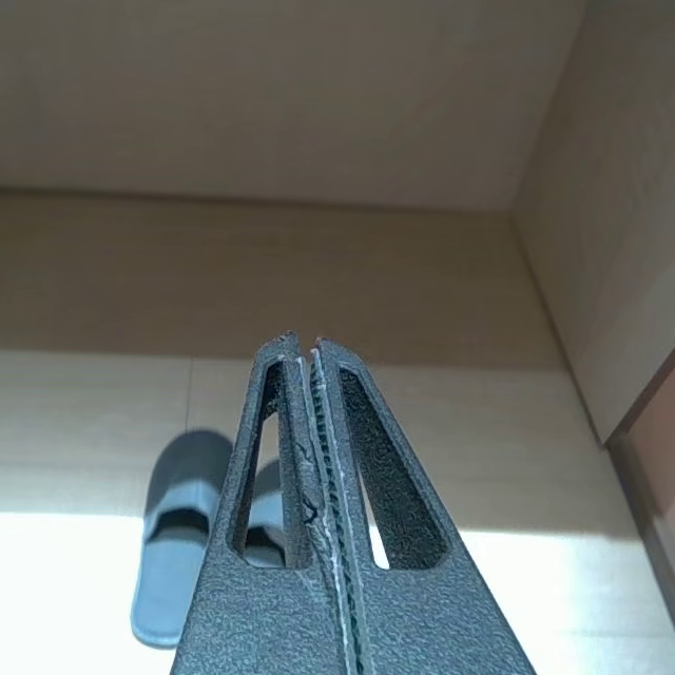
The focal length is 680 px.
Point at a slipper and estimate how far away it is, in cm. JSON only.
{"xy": [182, 486], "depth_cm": 76.3}
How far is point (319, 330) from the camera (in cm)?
97.6
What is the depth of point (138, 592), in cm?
74.3
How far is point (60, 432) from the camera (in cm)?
88.7
